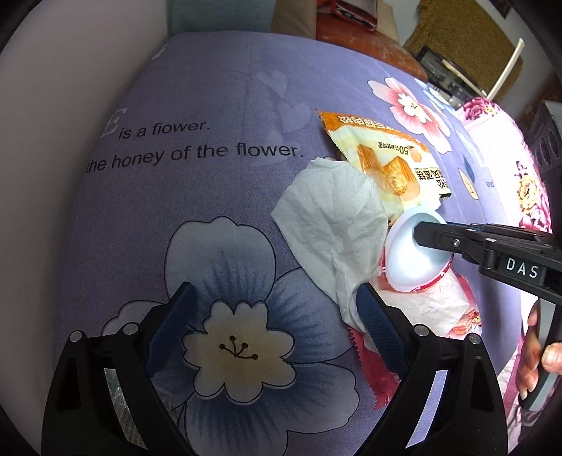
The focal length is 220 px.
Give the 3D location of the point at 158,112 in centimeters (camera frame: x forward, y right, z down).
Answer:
(16.3, -11.2, -11.1)

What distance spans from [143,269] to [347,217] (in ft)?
0.422

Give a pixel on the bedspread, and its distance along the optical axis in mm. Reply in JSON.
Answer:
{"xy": [197, 196], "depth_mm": 139}

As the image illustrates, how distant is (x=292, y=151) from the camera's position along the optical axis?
16.6 centimetres

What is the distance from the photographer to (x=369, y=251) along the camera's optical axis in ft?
0.388

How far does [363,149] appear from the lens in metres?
0.152

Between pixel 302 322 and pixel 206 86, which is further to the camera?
pixel 206 86

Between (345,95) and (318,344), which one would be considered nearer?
(318,344)

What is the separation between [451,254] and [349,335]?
101mm

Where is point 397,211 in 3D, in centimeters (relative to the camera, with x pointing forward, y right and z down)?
(14.3, 9.2, -1.3)

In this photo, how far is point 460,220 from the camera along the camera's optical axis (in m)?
0.179

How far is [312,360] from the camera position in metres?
0.111

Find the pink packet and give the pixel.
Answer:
[464, 323]

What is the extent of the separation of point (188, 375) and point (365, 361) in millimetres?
107

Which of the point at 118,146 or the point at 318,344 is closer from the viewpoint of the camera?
the point at 318,344

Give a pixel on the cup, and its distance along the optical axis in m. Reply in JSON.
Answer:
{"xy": [407, 260], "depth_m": 0.130}

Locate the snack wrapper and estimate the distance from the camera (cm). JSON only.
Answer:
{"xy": [386, 158], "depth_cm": 15.9}

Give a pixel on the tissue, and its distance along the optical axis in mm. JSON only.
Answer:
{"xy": [334, 225], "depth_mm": 123}

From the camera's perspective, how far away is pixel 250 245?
5.22 inches

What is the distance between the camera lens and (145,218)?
0.417ft

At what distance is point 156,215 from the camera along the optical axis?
0.130m

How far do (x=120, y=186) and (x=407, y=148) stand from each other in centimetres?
25.1
